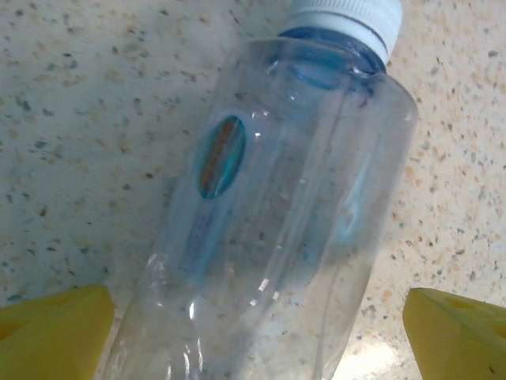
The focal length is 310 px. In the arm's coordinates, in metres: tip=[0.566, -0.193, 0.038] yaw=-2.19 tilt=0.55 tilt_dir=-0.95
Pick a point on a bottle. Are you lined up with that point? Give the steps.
Bottle: at (251, 285)
Where the gripper would land: (246, 285)
Error right in the picture ≈ 0.001 m
Error up in the picture ≈ 0.000 m
Picture right, in the arm's axes = (cos(yaw), sin(yaw)) = (cos(-2.19), sin(-2.19)) = (-0.580, -0.814)
Picture up, in the arm's axes = (-sin(yaw), cos(yaw)) = (0.814, -0.580)
Move = error right · picture right + error up · picture up = 0.001 · (-0.580, -0.814) + 0.000 · (0.814, -0.580) = (-0.001, -0.001) m
Target = tip + move = (0.566, -0.193) + (-0.001, -0.001) = (0.565, -0.194) m
Distance to move = √((-0.001)² + (-0.001)²) = 0.001 m
Lined up (within 0.02 m)? 0.001 < 0.02, so yes
